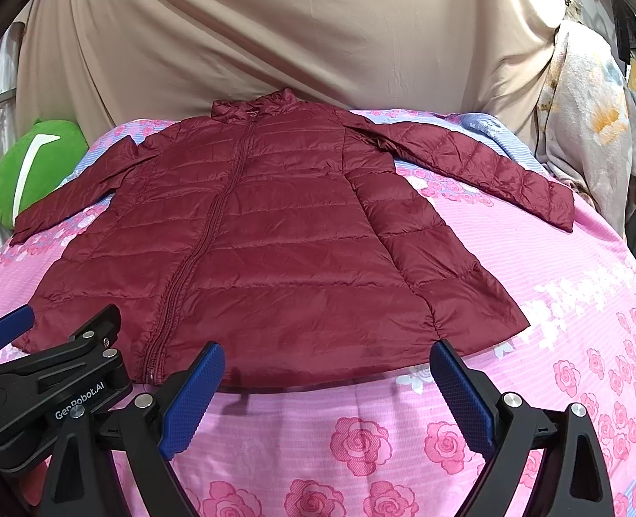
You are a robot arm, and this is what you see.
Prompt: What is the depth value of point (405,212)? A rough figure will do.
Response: That's 27 centimeters.

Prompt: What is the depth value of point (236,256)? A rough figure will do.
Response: That's 23 centimeters.

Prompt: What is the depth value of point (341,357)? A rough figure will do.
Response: That's 16 centimeters.

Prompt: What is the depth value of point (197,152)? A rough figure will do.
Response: That's 41 centimeters.

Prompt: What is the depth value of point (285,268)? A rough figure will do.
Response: That's 22 centimeters.

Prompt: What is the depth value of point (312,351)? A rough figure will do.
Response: That's 16 centimeters.

